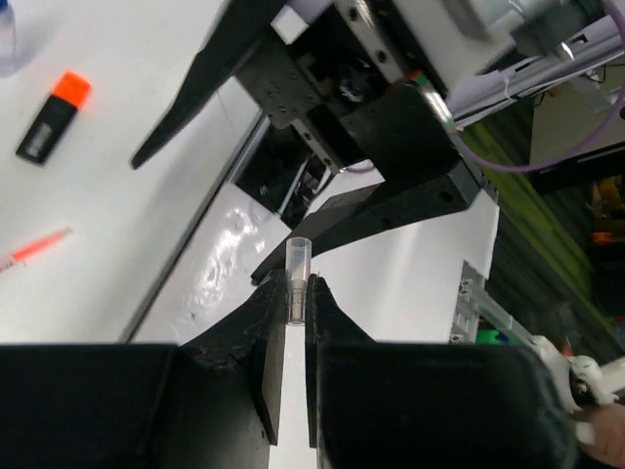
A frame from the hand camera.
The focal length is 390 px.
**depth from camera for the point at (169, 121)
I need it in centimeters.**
17 cm

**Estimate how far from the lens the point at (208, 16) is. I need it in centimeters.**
53 cm

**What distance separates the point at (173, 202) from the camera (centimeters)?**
45 cm

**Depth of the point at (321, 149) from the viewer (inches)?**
9 in

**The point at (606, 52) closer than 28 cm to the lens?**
nope

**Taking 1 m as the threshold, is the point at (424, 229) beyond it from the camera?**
nope

